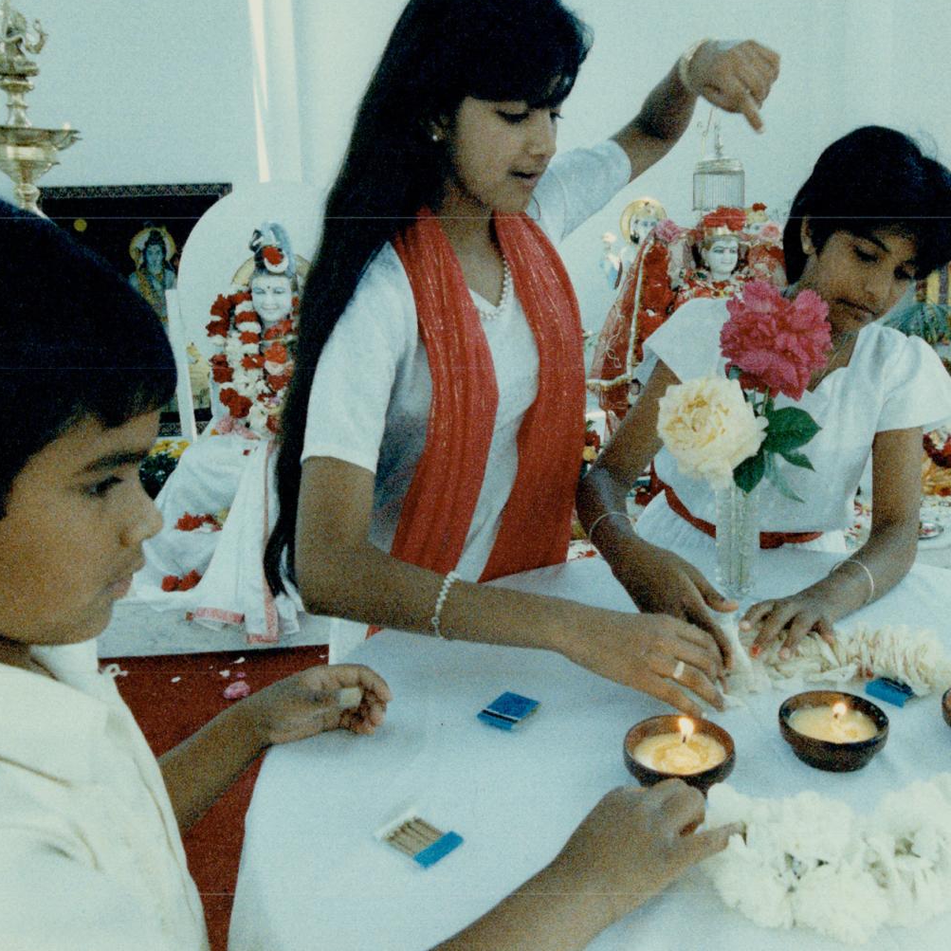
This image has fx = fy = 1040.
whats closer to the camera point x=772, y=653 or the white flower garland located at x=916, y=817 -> the white flower garland located at x=916, y=817
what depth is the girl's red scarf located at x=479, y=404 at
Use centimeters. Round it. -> 109 cm
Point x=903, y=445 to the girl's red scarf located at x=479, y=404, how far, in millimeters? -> 512 mm
